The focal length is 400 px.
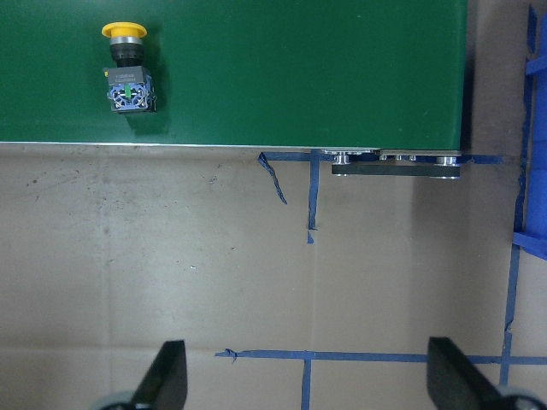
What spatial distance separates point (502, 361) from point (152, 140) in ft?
1.569

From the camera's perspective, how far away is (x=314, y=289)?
47.5 centimetres

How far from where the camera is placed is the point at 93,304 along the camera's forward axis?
0.483 meters

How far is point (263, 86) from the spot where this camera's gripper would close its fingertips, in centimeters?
28.4

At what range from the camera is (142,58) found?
15.04 inches

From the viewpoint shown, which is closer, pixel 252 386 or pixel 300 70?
pixel 300 70

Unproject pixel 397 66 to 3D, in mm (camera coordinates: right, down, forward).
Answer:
(116, -133, 380)

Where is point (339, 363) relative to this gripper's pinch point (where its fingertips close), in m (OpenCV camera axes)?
(0.067, 0.135, 0.324)

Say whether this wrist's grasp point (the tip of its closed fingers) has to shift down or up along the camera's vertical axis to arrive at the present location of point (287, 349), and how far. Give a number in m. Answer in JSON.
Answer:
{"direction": "down", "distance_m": 0.119}

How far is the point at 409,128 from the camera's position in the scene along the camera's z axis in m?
0.384

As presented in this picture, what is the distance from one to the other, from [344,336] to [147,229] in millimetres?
270

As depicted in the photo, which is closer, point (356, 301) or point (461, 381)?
point (461, 381)

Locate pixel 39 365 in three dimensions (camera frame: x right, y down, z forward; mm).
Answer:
(-294, 200, 494)

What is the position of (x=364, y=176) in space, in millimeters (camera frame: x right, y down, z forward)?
(103, -33, 459)

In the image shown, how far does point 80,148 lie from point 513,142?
1.632 ft

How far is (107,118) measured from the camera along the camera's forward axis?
1.281ft

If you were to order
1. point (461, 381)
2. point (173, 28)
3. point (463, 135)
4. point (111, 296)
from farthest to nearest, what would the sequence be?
point (111, 296) > point (463, 135) > point (173, 28) > point (461, 381)

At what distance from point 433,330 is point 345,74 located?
31.6 cm

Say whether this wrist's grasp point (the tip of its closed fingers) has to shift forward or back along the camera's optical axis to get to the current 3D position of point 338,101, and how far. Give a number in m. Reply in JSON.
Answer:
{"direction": "forward", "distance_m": 0.224}

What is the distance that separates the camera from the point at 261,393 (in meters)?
0.491

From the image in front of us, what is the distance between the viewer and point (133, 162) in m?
0.464

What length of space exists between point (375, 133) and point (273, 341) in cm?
27.3

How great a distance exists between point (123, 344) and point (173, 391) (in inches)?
15.97

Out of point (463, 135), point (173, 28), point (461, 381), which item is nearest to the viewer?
point (461, 381)

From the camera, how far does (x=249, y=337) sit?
1.586 feet

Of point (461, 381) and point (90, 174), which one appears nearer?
point (461, 381)

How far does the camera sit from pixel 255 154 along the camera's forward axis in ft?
1.508
